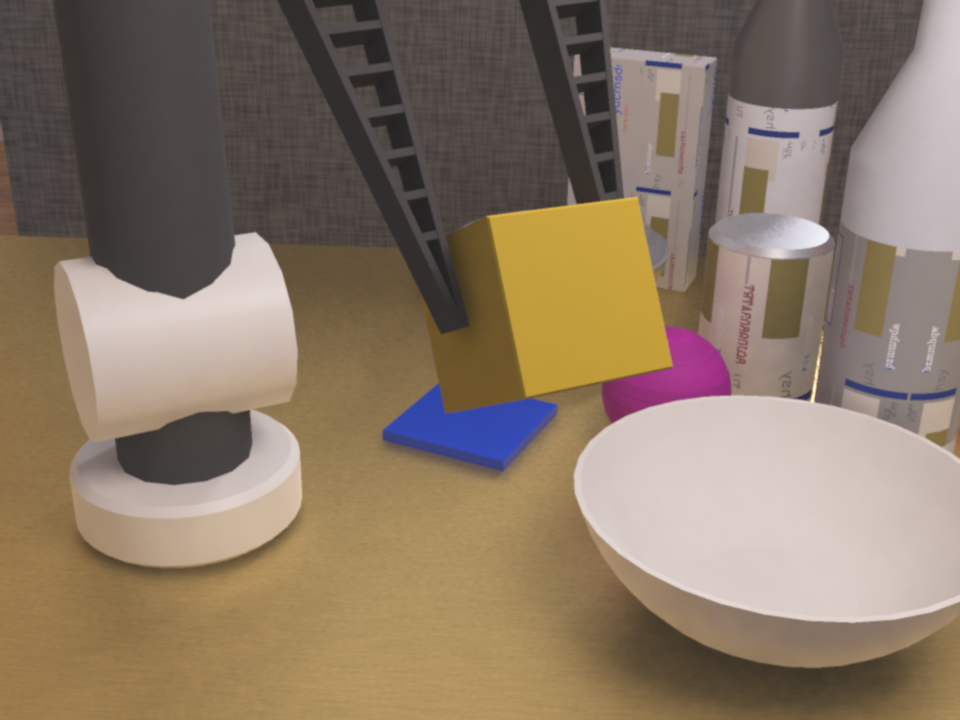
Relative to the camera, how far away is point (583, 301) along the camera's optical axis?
0.251m

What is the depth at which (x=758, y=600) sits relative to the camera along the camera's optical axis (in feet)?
1.892

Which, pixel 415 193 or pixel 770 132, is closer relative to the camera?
pixel 415 193

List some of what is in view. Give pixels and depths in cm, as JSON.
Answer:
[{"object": "tile", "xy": [471, 429], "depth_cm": 71.9}, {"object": "cube", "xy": [550, 305], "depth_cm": 24.8}]

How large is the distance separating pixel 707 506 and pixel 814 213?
1.106 feet

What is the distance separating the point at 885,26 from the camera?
47.44 inches

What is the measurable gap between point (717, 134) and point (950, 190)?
27.59 inches

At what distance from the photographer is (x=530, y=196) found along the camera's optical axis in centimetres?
129.6

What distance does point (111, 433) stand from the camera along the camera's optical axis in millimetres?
575

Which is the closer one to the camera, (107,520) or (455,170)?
(107,520)

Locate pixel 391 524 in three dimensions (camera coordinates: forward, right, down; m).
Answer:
(0.638, -0.046, 0.086)

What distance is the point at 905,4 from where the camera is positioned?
47.06 inches

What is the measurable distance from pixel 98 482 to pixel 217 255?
0.130 metres

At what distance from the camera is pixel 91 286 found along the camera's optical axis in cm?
55.8

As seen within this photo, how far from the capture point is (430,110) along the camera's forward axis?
4.140 feet

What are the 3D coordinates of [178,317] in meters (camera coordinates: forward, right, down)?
(0.564, -0.139, -0.020)

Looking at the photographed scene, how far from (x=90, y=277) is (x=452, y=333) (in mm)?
344

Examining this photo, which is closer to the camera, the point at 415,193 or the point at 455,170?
the point at 415,193
